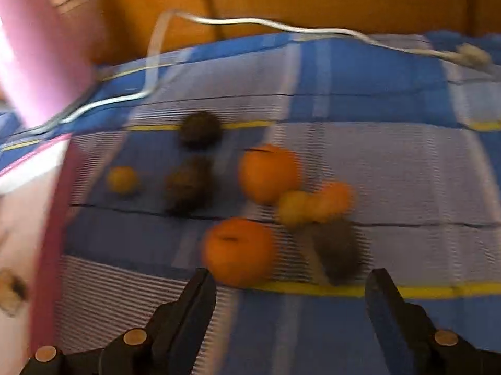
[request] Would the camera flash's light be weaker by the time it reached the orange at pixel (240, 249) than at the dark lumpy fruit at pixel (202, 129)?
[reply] no
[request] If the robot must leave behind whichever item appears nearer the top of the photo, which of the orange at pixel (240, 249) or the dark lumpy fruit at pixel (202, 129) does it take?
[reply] the orange
